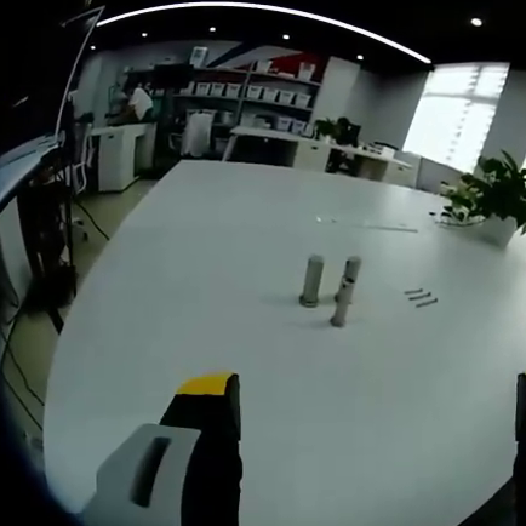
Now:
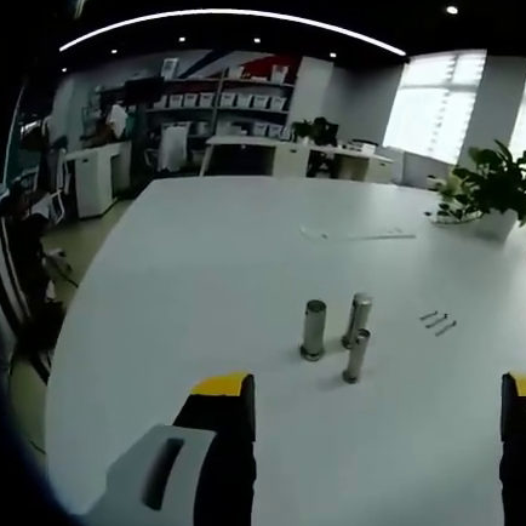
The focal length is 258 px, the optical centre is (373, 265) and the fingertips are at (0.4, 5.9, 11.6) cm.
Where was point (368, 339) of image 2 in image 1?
[353, 288]
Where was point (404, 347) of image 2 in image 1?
[387, 310]
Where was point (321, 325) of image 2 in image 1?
[318, 278]
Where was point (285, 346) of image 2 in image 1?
[285, 293]
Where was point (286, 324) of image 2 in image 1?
[290, 279]
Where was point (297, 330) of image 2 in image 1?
[298, 284]
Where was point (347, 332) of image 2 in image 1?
[339, 289]
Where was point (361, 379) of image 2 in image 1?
[346, 326]
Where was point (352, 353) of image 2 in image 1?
[338, 302]
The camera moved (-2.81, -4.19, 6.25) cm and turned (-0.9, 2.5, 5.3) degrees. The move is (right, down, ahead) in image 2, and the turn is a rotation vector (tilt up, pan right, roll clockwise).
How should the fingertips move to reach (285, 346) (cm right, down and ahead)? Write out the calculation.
In image 1: (285, 293)
Lens distortion: too large to triangulate
Depth ≈ 25.8 cm
Right of the camera ≈ -9.5 cm
Down from the camera ≈ 8.8 cm
From the fingertips = (right, down, depth) − fingertips = (-9.5, 8.8, 25.8) − (0.4, 5.9, 11.6) = (-9.9, 2.9, 14.2) cm
Would the fingertips close on that exact spot? no
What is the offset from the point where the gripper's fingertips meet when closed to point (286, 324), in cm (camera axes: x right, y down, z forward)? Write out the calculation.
In image 1: (290, 279)
Lens distortion: small
Corrected for the turn = (290, 279) rotated by (0.9, -2.5, -5.3) degrees = (279, 283)
Parallax in y = 283 − 324 = -41 px
Pixels from centre = 283 − 265 = 18 px
Depth = (focal length × move down − pixels from centre × move ahead) / parallax = (258 × (-4.19) − 18 × 6.25) / (-41) = (-1081.02 − 112.5) / (-41) = -1193.52 / (-41) = 29.1 cm
Right of the camera ≈ -10.4 cm
Down from the camera ≈ 7.0 cm
From the fingertips = (right, down, depth) − fingertips = (-10.4, 7.0, 29.1) − (0.4, 5.9, 11.6) = (-10.8, 1.1, 17.5) cm
Would the fingertips close on that exact spot? no
